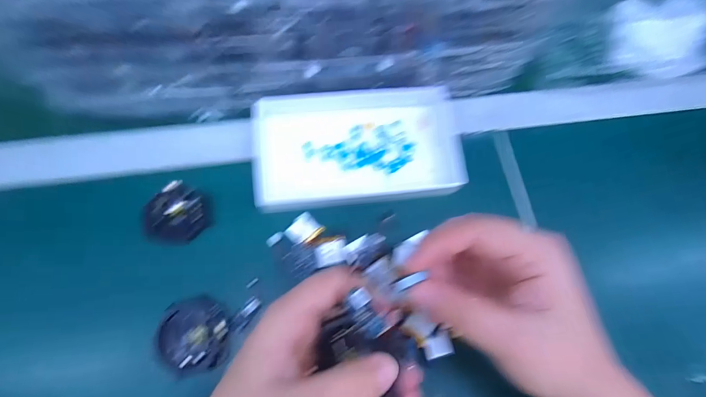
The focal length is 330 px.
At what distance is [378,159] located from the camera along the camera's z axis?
31.6 centimetres

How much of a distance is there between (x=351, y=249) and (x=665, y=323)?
48.0cm

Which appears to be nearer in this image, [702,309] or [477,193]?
[477,193]

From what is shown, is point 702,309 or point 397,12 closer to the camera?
point 397,12

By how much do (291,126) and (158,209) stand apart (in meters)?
0.14

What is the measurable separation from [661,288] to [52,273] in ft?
2.85

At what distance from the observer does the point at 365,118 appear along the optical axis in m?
0.32

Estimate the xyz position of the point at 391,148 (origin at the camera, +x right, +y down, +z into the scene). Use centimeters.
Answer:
(3.7, -4.8, 31.9)

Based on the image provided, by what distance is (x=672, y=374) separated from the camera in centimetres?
44.8

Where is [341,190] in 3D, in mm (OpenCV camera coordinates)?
(-10, -7, 304)

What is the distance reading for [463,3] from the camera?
25.4 cm

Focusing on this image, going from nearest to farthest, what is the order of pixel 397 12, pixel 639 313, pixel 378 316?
pixel 378 316 < pixel 397 12 < pixel 639 313

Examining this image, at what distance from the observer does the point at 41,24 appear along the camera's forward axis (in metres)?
0.23

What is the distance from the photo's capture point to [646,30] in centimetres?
38.6

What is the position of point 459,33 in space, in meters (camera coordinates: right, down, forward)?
(0.091, -0.141, 0.285)

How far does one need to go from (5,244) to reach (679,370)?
2.951 ft

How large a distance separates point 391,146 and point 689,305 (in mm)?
452

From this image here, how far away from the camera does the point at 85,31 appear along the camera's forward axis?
0.24 metres

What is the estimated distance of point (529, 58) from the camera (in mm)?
320

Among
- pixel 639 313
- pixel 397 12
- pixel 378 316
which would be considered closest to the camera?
pixel 378 316

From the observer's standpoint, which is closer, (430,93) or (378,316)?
(378,316)

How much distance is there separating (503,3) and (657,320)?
0.49m

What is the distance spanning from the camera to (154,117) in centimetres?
32.5
